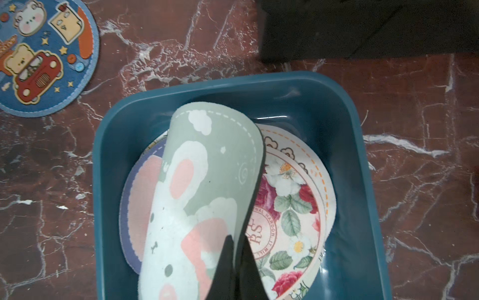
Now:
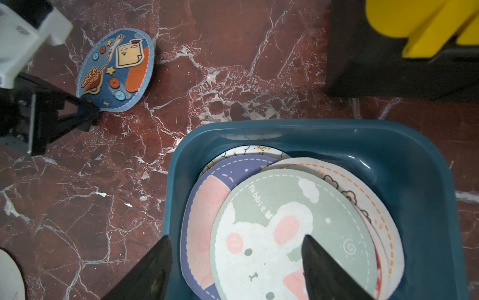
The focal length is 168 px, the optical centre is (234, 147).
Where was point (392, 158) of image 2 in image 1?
[317, 110]
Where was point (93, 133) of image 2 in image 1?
[3, 132]
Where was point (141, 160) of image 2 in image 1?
[73, 155]
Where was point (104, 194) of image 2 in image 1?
[29, 201]
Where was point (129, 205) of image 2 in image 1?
[64, 207]
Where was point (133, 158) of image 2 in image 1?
[62, 154]
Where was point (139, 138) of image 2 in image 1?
[66, 130]
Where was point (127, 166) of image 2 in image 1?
[55, 164]
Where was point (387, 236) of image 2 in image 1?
[321, 182]
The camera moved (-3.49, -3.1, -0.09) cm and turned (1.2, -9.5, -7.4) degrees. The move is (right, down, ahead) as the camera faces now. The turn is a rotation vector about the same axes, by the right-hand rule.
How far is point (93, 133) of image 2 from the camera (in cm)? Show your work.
In image 1: (3, 132)
Lens distortion: small
Corrected for the turn = (3, 132) rotated by (-1.2, 9.5, 7.4) degrees = (72, 115)
Shift in x = 72 - 93 = -21 px
Pixels from centre = 72 - 234 = -162 px
Depth = (focal length * move right - pixels from centre * move ahead) / shift = (168 * (-3.49) - (-162) * (-0.09)) / (-21) = (-586.32 - 14.58) / (-21) = -600.9 / (-21) = 28.6 cm
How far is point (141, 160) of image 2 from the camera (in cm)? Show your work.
In image 1: (73, 155)
Lens distortion: small
Corrected for the turn = (73, 155) rotated by (-1.2, 9.5, 7.4) degrees = (119, 141)
Shift in x = 119 - 141 = -22 px
Pixels from centre = 119 - 234 = -115 px
Depth = (focal length * move right - pixels from centre * move ahead) / shift = (168 * (-3.49) - (-115) * (-0.09)) / (-22) = (-586.32 - 10.35) / (-22) = -596.67 / (-22) = 27.1 cm
